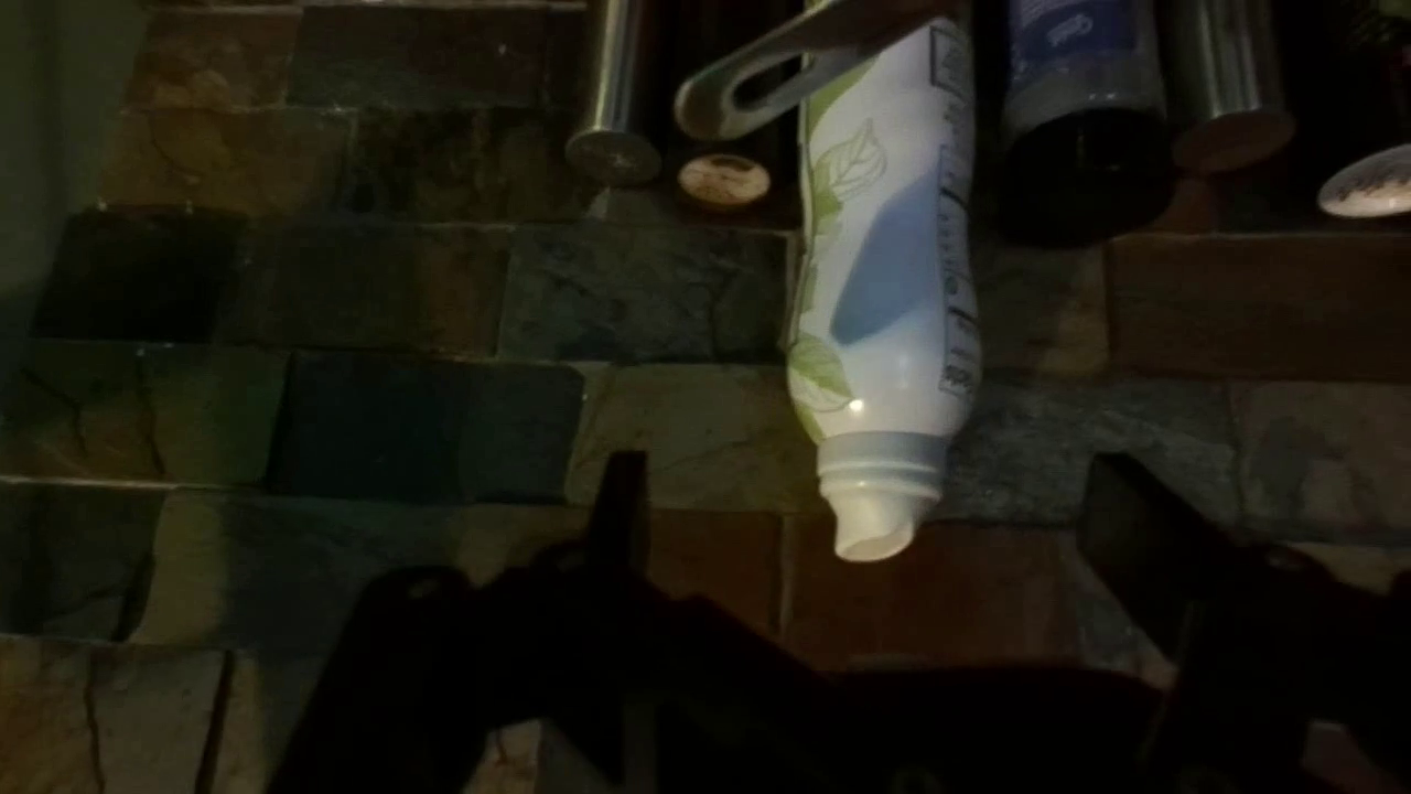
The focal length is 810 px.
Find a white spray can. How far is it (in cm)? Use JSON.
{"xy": [884, 343], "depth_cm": 20.2}
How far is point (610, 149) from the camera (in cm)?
26.1
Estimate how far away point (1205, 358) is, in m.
0.25
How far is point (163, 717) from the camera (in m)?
0.24
